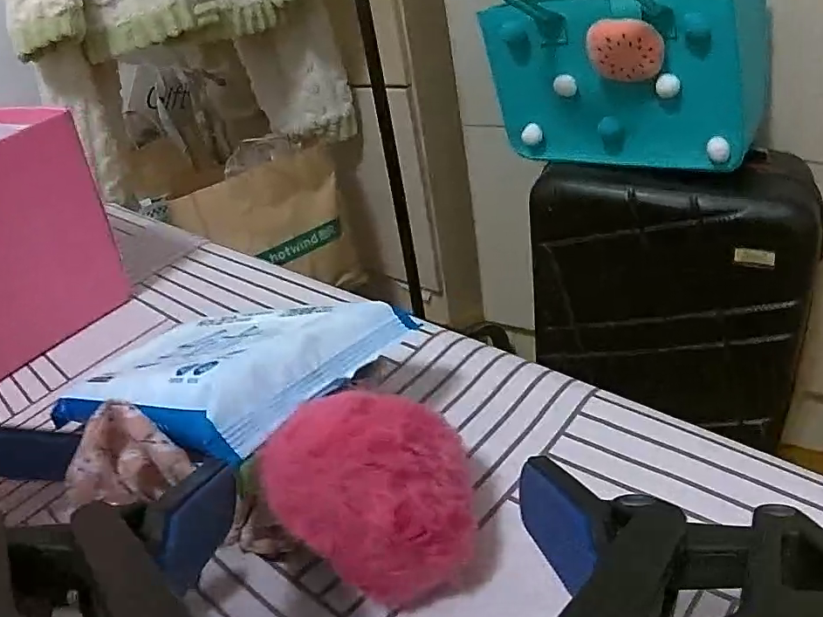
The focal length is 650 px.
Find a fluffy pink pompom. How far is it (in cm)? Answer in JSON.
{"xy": [372, 507], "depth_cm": 14.4}
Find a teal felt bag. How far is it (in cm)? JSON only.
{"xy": [629, 70], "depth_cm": 59.3}
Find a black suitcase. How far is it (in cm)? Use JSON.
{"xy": [673, 286], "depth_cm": 67.5}
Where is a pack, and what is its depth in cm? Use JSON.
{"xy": [254, 367], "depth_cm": 17.8}
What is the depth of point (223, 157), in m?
1.49
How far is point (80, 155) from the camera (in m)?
0.29
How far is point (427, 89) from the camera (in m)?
1.16
